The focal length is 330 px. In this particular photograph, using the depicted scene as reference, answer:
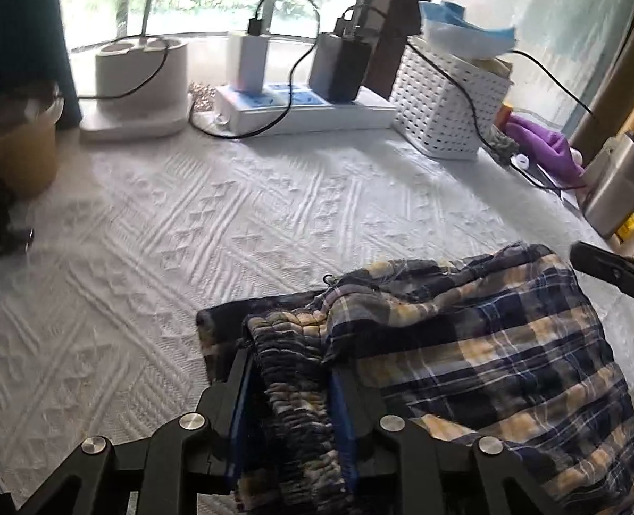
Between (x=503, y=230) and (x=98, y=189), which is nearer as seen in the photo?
(x=98, y=189)

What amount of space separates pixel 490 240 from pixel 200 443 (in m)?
0.260

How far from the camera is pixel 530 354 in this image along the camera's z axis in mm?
138

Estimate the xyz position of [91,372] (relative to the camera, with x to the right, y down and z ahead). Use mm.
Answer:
(-96, 49, 109)

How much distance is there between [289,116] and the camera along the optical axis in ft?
0.870

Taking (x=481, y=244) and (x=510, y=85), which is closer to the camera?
(x=481, y=244)

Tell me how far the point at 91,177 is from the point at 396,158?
0.853 ft

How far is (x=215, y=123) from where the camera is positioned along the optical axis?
264 mm

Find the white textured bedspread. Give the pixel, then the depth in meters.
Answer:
(186, 224), 0.179 meters

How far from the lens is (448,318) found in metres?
0.139

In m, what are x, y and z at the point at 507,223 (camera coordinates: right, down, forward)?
(0.185, -0.035, 0.276)

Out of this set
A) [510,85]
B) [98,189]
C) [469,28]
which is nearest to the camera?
[98,189]

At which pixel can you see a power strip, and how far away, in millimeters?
(303, 113), 270 millimeters

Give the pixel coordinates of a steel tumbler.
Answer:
(622, 182)

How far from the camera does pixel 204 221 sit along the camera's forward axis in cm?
18.4

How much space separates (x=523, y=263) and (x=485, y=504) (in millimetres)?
162

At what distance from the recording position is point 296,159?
0.252 m

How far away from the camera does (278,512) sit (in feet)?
0.281

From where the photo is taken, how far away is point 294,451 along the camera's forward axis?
0.296 ft

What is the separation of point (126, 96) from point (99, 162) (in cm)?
7.2
